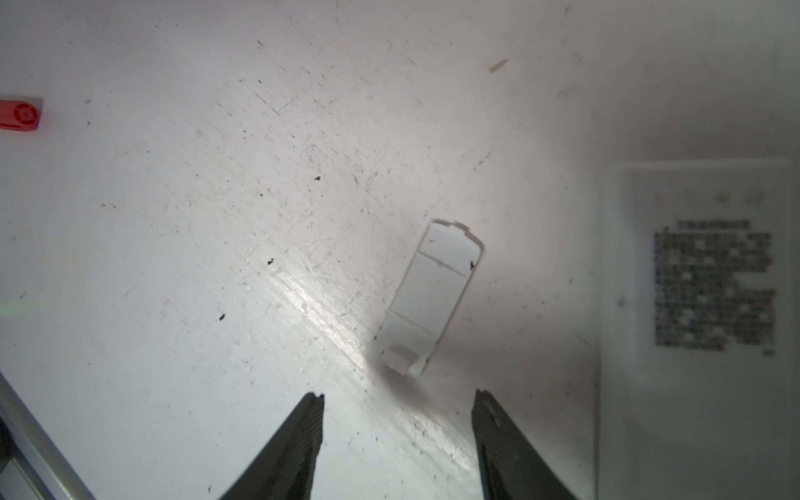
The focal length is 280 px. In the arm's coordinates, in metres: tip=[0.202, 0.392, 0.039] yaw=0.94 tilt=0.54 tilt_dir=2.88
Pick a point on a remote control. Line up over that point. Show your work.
Remote control: at (709, 281)
Going straight down, the gripper lands at: (409, 372)
Error right in the image ≈ 0.098 m
Error up in the image ≈ 0.039 m
Image right, in the arm's axes = (cos(yaw), sin(yaw)) = (cos(0.94), sin(0.94)) = (0.590, 0.808)
Image up, in the arm's axes = (-sin(yaw), cos(yaw)) = (-0.808, 0.590)
Move = error right · image right + error up · image up = 0.098 · (0.590, 0.808) + 0.039 · (-0.808, 0.590) = (0.026, 0.102) m
Goal = tip + move = (0.202, 0.392) + (0.026, 0.102) = (0.228, 0.494) m
Length of the move = √(0.026² + 0.102²) = 0.105 m
Lined up to begin with (within 0.02 m)? 0.105 ≥ 0.02, so no
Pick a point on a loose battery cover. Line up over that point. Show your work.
Loose battery cover: at (432, 298)
Going straight down, the gripper lands at: (409, 372)
Error right in the image ≈ 0.010 m
Error up in the image ≈ 0.031 m
Image right, in the arm's axes = (cos(yaw), sin(yaw)) = (cos(0.94), sin(0.94)) = (0.590, 0.808)
Image up, in the arm's axes = (-sin(yaw), cos(yaw)) = (-0.808, 0.590)
Move = error right · image right + error up · image up = 0.010 · (0.590, 0.808) + 0.031 · (-0.808, 0.590) = (-0.019, 0.026) m
Goal = tip + move = (0.202, 0.392) + (-0.019, 0.026) = (0.183, 0.418) m
Length of the move = √((-0.019)² + 0.026²) = 0.032 m
Lined up to begin with (within 0.02 m)? 0.032 ≥ 0.02, so no
